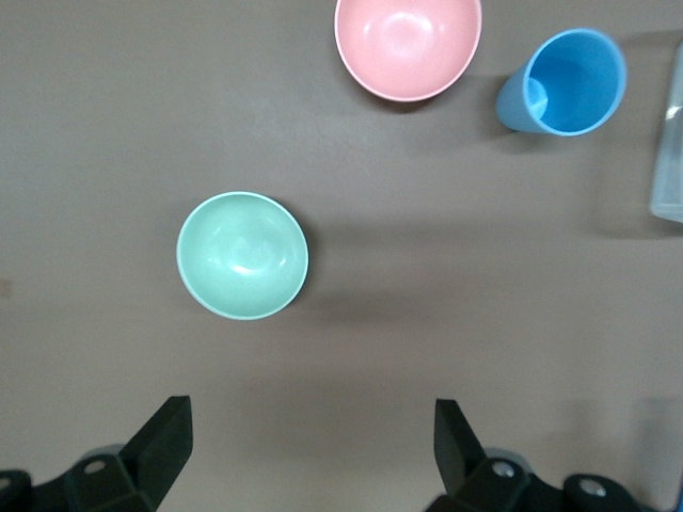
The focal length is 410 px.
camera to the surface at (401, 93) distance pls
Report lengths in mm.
The depth is 415 mm.
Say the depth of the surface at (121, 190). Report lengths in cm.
Somewhere near 46.4 cm.
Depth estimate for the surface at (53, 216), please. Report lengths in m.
About 0.469 m from the camera.
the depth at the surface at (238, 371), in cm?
The surface at (238, 371) sits about 51.1 cm away.
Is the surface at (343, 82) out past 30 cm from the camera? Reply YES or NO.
YES.
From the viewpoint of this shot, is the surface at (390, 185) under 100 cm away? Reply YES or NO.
YES.
